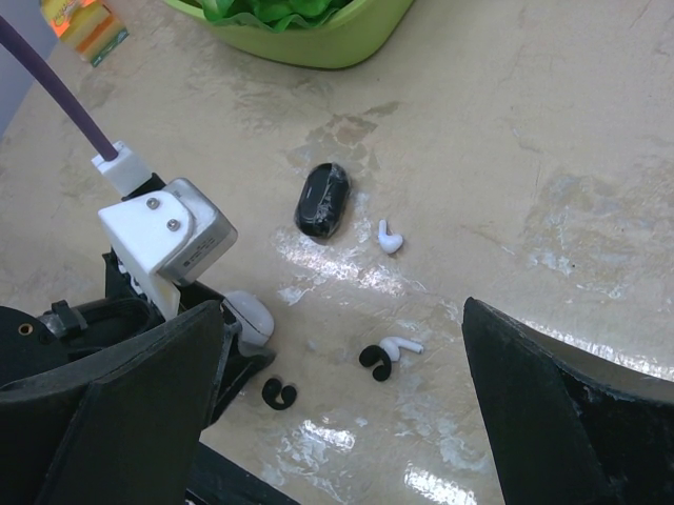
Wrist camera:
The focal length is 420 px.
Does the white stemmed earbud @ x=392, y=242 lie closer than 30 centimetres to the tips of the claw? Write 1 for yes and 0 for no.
1

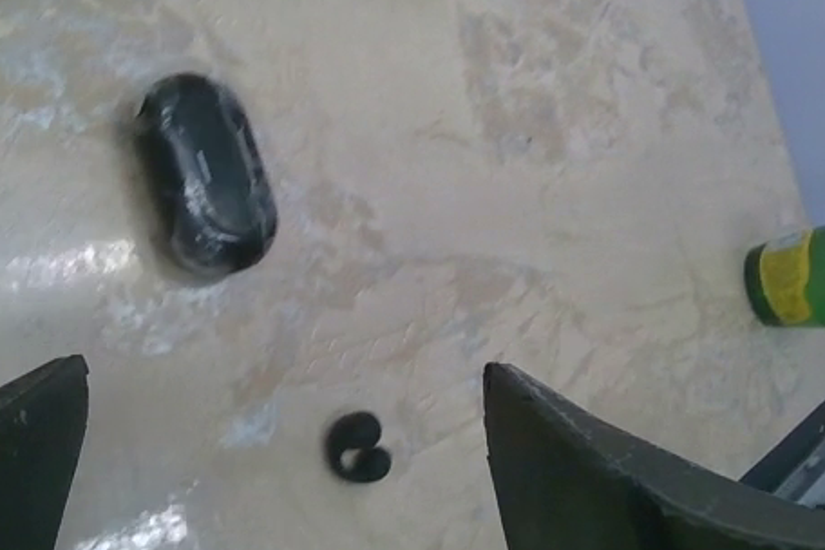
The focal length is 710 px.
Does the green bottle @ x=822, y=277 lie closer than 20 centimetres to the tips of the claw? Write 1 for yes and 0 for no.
0

